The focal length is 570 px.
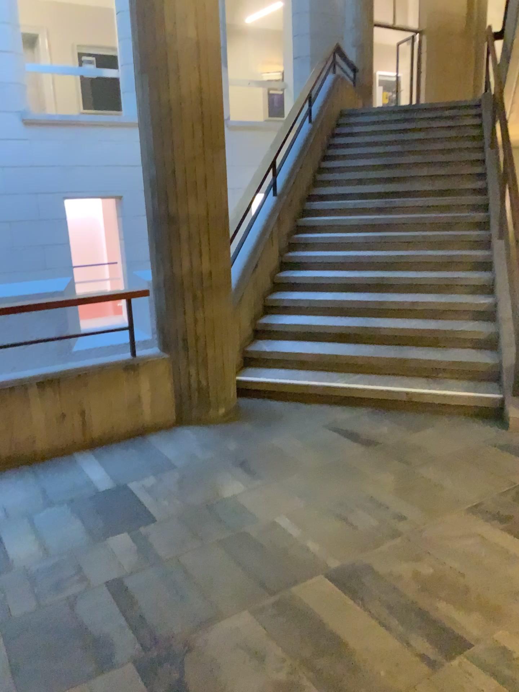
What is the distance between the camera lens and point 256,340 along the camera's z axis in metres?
4.88

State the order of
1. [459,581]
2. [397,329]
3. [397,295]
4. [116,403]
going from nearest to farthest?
[459,581] < [116,403] < [397,329] < [397,295]

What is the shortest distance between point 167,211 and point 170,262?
0.32m

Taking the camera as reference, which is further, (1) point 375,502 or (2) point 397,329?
(2) point 397,329

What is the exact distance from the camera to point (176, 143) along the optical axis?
11.4 ft

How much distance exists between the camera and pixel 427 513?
276 cm

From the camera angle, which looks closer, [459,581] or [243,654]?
[243,654]

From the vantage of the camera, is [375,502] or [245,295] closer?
[375,502]

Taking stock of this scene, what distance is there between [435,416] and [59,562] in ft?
8.43

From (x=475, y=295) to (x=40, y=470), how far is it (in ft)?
11.6

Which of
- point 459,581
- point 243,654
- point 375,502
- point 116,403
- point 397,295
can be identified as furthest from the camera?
point 397,295

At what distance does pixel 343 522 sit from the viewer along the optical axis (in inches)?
107

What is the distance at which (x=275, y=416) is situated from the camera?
4078mm

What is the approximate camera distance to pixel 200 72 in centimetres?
338

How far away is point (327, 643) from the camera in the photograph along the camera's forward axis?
78.5 inches

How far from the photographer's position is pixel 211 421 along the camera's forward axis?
3.96m

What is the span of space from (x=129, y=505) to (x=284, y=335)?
2296mm

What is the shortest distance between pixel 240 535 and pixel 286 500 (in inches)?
15.2

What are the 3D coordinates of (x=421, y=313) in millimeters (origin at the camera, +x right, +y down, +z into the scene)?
(1348, -205, 4746)

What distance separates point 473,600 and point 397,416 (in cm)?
187

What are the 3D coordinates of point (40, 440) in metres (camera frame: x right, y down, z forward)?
(-1.32, 0.62, 3.49)

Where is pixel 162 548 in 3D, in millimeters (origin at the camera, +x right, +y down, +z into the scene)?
(-425, 930, 2543)

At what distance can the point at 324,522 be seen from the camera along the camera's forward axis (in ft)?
8.94
